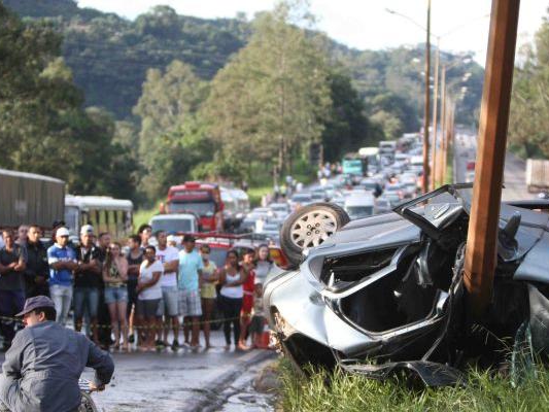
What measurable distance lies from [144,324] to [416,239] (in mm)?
9403

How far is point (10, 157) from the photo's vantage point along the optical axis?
59.5 m

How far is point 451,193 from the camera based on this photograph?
10662 mm

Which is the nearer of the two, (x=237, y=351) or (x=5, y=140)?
(x=237, y=351)

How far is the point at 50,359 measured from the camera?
24.5 ft

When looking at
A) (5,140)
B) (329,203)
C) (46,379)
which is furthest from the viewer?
(5,140)

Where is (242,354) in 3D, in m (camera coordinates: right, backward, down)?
(-0.46, -18.49, 2.17)

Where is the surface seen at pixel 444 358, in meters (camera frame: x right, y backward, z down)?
(1.33, -9.95, 1.20)

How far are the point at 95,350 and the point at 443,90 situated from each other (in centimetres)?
7108

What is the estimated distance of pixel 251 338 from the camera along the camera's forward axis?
1972 cm

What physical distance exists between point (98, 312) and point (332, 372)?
8.13m

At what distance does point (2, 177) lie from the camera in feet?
108

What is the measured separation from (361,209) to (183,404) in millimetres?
30987

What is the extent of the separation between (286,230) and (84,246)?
5.62 metres

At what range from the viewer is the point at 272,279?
11508mm

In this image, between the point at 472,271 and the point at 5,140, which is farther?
the point at 5,140

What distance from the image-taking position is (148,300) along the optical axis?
1906cm

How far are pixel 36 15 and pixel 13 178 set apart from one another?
3951 centimetres

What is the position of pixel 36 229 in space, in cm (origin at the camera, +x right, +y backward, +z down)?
(-326, -1741, 32)

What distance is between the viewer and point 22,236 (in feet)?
57.7

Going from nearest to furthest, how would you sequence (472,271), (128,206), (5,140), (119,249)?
(472,271)
(119,249)
(128,206)
(5,140)

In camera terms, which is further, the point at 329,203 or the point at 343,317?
the point at 329,203

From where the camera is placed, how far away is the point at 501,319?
9933 mm
